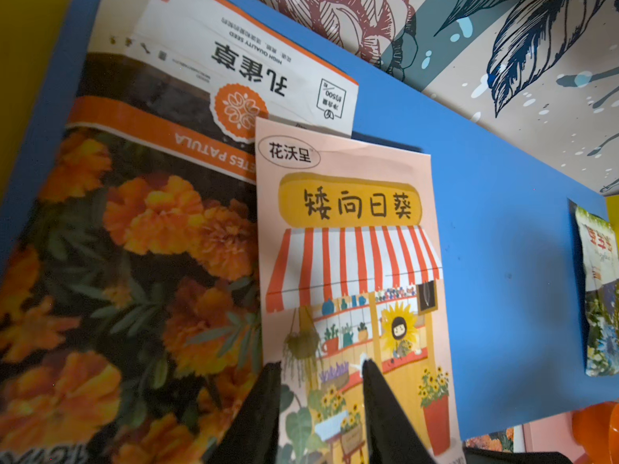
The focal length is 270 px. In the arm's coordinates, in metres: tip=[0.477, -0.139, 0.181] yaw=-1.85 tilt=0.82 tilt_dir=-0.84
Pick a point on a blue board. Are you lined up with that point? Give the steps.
Blue board: at (512, 293)
Going straight down, the gripper lands at: (301, 360)
Gap right in the picture ≈ 0.171 m
Gap up in the picture ≈ 0.020 m
Picture right, in the arm's axes = (cos(yaw), sin(yaw)) = (cos(-1.85), sin(-1.85)) = (-0.276, -0.961)
Picture up, in the arm's axes = (-sin(yaw), cos(yaw)) = (0.961, -0.276)
Move = gap right × picture right + gap up × picture up = 0.171 × (-0.276, -0.961) + 0.020 × (0.961, -0.276) = (-0.028, -0.170) m
New position = tip + move = (0.477, -0.139) + (-0.028, -0.170) = (0.449, -0.309) m
Distance to move = √((-0.028)² + (-0.170)²) = 0.172 m
Lined up (within 0.02 m)? 0.172 ≥ 0.02, so no
